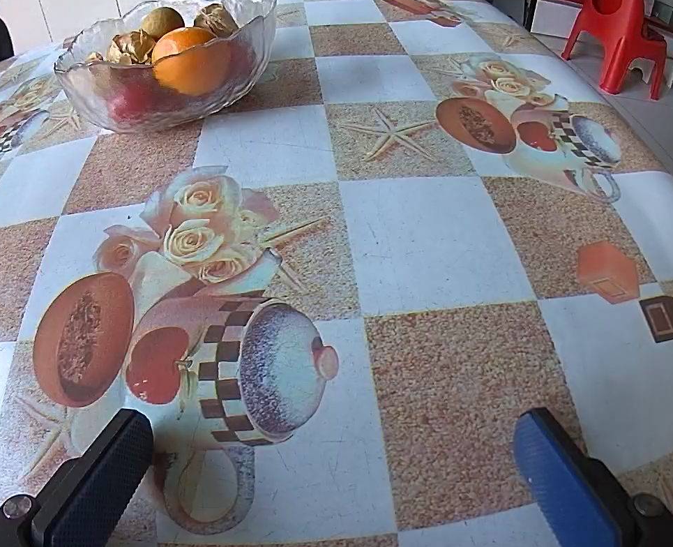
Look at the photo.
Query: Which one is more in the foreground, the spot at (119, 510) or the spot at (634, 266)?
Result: The spot at (119, 510)
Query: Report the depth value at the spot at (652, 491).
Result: 9.3 cm
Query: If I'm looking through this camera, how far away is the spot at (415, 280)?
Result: 14.3 cm
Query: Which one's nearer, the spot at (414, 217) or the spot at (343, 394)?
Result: The spot at (343, 394)
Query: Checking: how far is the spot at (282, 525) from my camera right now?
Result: 9.5 cm
